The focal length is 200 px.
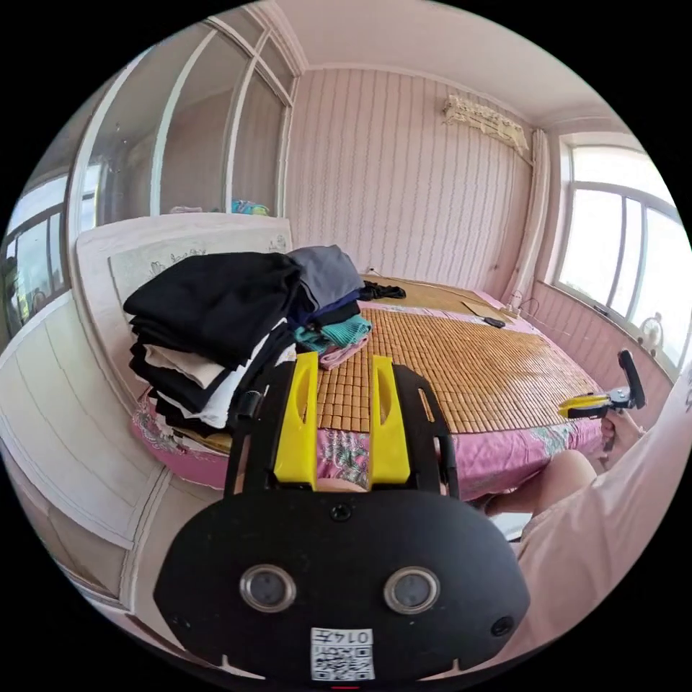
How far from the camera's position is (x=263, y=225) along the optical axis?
1.196 meters

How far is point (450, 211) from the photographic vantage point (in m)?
1.610

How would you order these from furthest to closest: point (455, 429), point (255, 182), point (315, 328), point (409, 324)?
point (255, 182)
point (409, 324)
point (315, 328)
point (455, 429)

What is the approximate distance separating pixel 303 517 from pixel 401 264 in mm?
2216

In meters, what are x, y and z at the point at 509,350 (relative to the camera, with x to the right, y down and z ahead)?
(0.840, -0.011, 0.864)

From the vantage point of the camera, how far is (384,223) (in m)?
1.758

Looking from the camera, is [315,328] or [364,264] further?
[364,264]

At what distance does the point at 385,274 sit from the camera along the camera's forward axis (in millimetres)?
2034

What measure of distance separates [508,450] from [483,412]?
0.451 ft

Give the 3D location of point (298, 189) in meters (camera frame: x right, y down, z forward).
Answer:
(-0.510, -1.630, 1.612)

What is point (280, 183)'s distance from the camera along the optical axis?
1511 mm

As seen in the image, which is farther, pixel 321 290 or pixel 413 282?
pixel 413 282

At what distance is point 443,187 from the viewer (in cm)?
148.6

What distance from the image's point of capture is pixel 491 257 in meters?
1.792

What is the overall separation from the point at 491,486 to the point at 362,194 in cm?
229.3

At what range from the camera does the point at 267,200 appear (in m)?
1.614

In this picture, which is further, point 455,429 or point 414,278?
point 414,278

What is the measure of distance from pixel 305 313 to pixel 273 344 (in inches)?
7.36

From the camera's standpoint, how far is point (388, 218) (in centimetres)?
173.1

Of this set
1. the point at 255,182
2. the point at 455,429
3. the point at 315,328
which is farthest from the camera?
the point at 255,182

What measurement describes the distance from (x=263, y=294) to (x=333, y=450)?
34.8 centimetres

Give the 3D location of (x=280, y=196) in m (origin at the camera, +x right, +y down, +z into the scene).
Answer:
(-0.676, -1.548, 1.595)

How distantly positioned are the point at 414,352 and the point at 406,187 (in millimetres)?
1810
